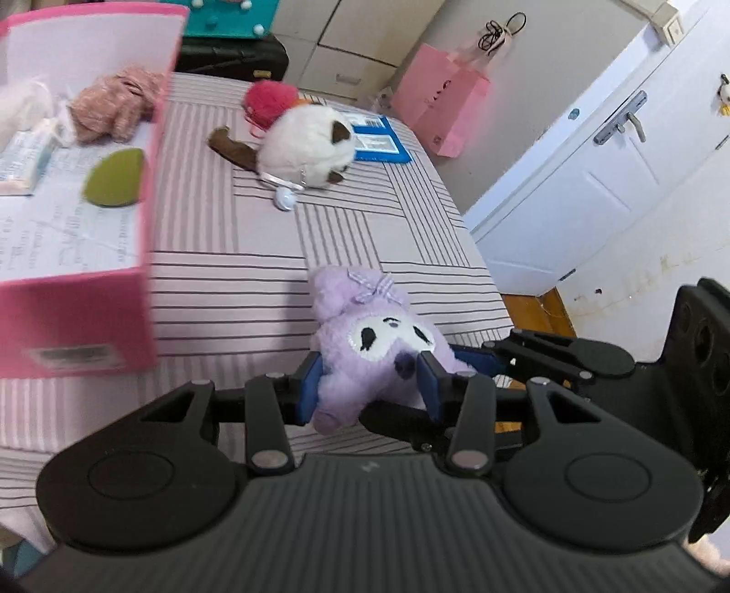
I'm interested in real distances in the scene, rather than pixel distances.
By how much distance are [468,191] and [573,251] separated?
0.75 metres

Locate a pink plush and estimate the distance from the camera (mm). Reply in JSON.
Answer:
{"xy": [114, 105], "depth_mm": 184}

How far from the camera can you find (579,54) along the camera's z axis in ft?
1.87

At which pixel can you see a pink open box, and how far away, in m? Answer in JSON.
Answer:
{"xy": [78, 292], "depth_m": 0.081}

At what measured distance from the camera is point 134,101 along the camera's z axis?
206 millimetres

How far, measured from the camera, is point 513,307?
5.104 ft

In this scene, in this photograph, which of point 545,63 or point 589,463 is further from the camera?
point 545,63

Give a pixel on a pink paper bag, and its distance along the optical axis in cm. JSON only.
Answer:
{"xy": [438, 110], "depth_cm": 88.1}

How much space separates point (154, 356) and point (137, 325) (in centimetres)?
4.7

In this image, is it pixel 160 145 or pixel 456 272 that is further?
pixel 456 272

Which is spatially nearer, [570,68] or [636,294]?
[570,68]

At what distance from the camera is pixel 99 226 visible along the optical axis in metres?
0.18

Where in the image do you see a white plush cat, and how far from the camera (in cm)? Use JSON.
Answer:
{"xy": [310, 146], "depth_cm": 25.8}

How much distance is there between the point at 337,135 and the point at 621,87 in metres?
0.81

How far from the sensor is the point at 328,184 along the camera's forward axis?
332mm

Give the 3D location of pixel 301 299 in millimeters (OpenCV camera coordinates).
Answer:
(-49, 13, 249)

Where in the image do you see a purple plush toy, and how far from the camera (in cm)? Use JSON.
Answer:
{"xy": [365, 347], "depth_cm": 15.7}

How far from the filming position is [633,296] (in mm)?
1265

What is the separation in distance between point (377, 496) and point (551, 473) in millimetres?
33

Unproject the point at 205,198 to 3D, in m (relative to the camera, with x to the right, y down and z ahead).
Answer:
(-0.133, -0.068, 0.250)

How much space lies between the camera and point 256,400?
0.09 metres

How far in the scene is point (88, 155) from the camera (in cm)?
20.1
